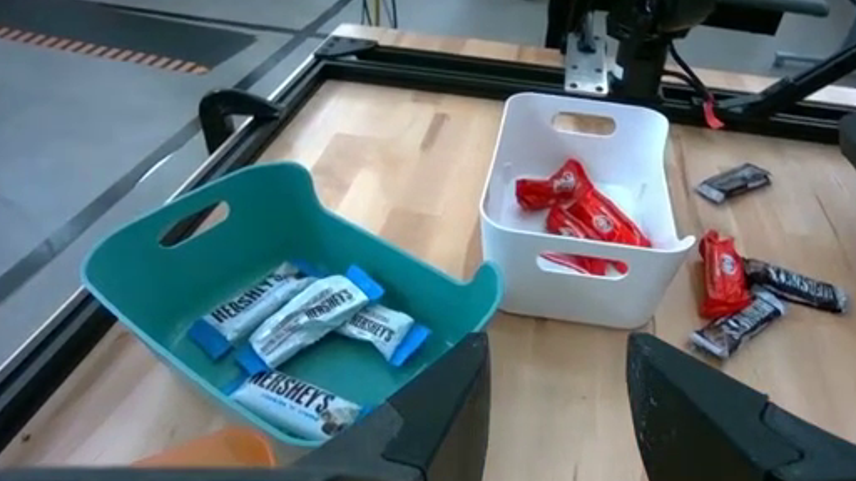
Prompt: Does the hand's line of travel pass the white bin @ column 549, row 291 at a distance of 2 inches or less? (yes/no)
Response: No

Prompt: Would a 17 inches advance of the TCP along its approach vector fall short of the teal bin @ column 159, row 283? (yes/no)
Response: No

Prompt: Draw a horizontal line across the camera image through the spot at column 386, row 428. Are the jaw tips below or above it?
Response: Above

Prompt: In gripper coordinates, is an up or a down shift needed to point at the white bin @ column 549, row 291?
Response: down

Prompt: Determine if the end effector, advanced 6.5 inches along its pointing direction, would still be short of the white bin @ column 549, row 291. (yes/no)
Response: Yes

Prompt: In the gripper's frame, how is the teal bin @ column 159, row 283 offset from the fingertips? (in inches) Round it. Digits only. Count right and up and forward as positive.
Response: [-9, -3, 8]

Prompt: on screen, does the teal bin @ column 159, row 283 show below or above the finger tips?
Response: Above

